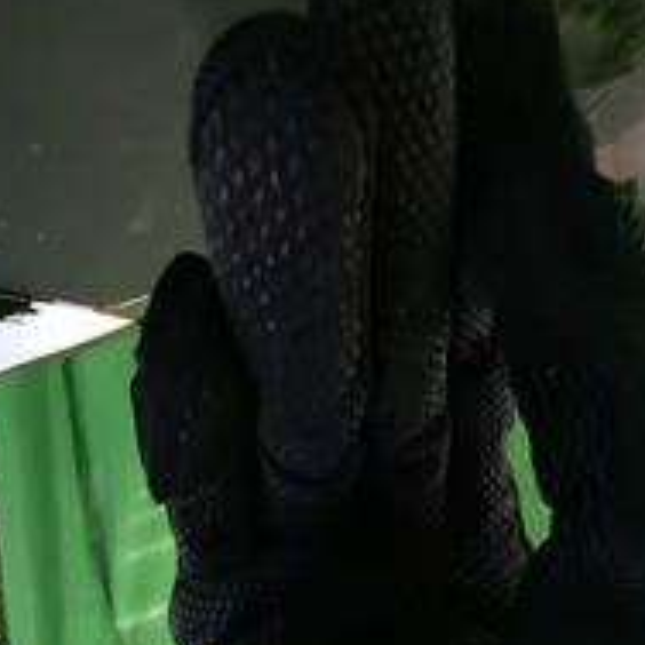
A string stretched from the spot at pixel (x=29, y=389) to the spot at pixel (x=101, y=605) would measure 46 centimeters.
Weighing the spot at pixel (x=101, y=605) against the spot at pixel (x=104, y=320) for camera distance, the nearer is the spot at pixel (x=104, y=320).
The scene depth at the spot at pixel (x=29, y=389) is 130 centimeters.
